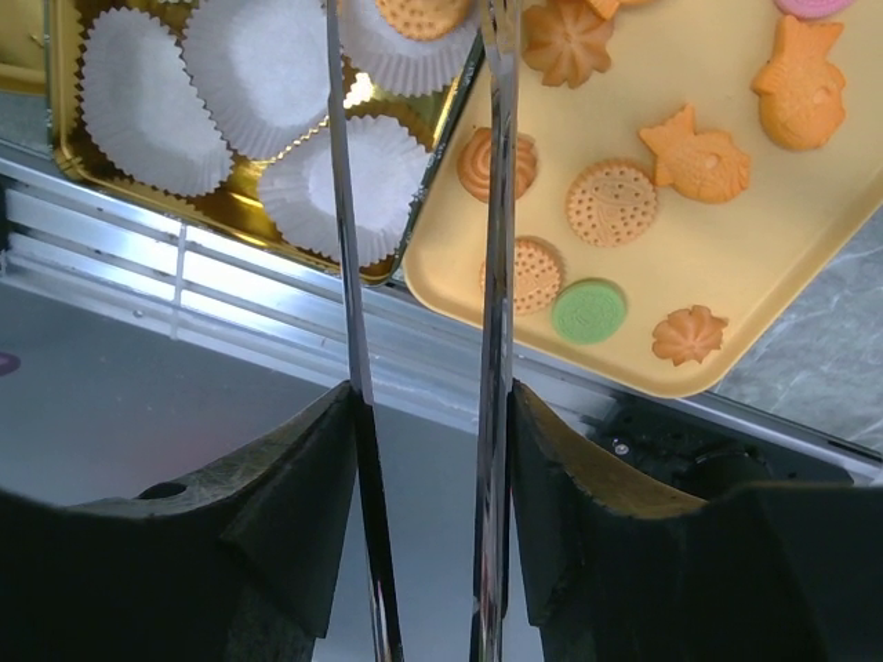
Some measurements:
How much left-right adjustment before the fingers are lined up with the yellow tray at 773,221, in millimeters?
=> The lateral move that lines the hand up with the yellow tray at 773,221 is 184 millimeters right.
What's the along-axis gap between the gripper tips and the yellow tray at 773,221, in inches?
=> The forward offset of the yellow tray at 773,221 from the gripper's fingertips along the gripper's axis is 6.3 inches.
